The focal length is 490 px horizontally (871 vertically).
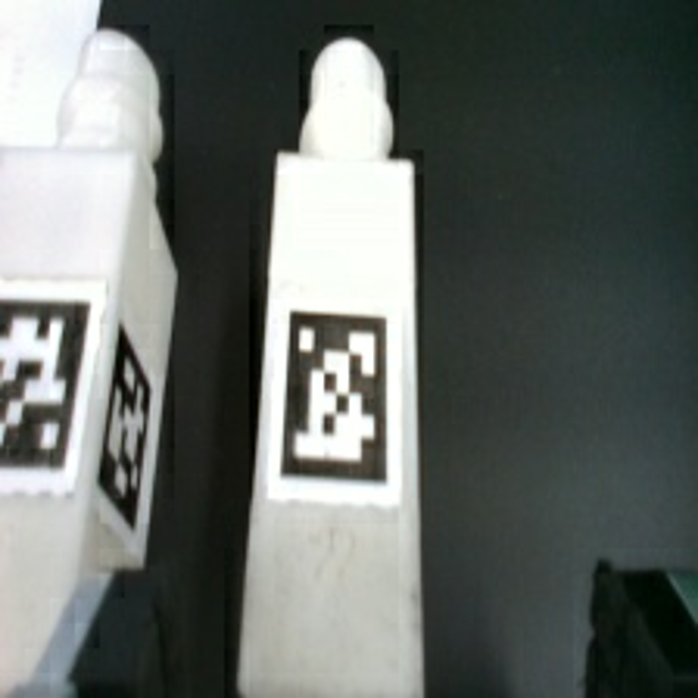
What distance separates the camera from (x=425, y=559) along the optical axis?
12.0 centimetres

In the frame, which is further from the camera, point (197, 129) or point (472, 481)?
point (197, 129)

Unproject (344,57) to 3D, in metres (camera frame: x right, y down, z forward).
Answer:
(-0.002, -0.040, 0.121)

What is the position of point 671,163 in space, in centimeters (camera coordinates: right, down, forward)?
(9.8, -3.1, 15.3)

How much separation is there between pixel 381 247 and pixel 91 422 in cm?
5.9

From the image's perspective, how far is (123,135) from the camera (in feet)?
0.40

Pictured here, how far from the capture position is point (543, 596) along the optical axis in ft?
0.39

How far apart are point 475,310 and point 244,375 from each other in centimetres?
6.4

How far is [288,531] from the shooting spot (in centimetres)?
8.5

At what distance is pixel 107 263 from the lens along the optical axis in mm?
101

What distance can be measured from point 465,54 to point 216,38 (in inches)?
3.18

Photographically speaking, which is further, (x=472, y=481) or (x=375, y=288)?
(x=472, y=481)

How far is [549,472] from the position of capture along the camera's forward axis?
12.6cm

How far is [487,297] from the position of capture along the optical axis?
13.8 cm

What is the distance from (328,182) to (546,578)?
7.5cm

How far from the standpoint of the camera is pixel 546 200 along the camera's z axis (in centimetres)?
14.7

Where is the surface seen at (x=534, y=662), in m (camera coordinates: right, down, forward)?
(0.042, 0.042, 0.115)

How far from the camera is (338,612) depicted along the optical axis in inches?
3.19

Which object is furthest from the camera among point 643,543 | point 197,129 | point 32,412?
point 197,129

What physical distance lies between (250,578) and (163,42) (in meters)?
0.12

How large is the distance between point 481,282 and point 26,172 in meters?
0.11

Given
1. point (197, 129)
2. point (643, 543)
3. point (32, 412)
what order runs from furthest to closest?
1. point (197, 129)
2. point (643, 543)
3. point (32, 412)

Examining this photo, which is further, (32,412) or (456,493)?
(456,493)
